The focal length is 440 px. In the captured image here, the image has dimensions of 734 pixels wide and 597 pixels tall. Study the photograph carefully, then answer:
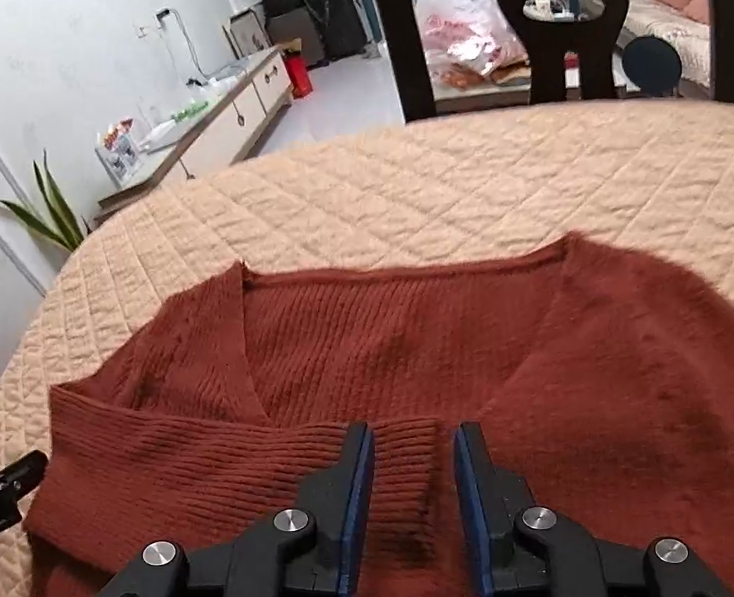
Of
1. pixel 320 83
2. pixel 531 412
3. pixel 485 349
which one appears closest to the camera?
pixel 531 412

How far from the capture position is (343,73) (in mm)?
2952

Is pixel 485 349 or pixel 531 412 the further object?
pixel 485 349

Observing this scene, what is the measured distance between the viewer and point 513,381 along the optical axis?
160mm

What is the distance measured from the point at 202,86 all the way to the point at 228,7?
1.179m

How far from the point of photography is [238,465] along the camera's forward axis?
6.07 inches

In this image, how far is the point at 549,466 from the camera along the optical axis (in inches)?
5.15

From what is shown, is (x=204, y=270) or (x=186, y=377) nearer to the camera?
(x=186, y=377)

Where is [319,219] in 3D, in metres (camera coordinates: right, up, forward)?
(-0.032, 0.054, 0.294)

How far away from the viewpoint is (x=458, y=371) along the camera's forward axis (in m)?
0.172

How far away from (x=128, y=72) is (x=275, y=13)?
180.9 cm

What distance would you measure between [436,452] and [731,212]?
22.9 cm

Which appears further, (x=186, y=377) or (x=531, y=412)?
(x=186, y=377)

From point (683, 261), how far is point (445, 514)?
0.175 metres

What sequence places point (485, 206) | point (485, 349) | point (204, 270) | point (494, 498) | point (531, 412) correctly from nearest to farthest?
point (494, 498) → point (531, 412) → point (485, 349) → point (485, 206) → point (204, 270)

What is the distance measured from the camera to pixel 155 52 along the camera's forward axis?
5.992ft

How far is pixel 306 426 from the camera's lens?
161 mm

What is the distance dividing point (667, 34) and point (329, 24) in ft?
8.523

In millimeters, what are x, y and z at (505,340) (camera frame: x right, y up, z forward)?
(58, -17, 176)

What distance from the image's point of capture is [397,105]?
7.388 feet

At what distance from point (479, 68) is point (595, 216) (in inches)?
39.26

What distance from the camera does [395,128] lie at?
35.8 cm

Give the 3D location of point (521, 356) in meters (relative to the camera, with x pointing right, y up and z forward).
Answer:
(0.062, -0.023, 0.168)
